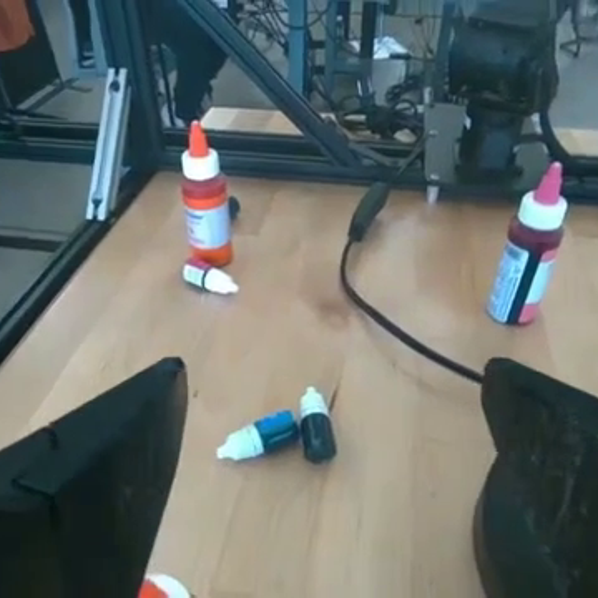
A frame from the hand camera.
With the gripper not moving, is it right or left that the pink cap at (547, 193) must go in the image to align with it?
left
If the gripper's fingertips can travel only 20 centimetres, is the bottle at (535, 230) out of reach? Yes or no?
yes
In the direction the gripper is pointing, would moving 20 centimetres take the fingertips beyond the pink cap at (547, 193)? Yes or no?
no
